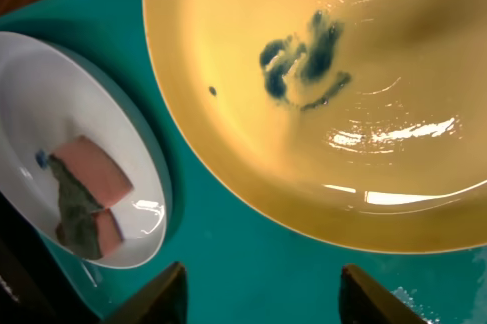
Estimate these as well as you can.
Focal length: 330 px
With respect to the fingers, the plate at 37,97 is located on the left.
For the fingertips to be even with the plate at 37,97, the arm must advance 6.3 in.
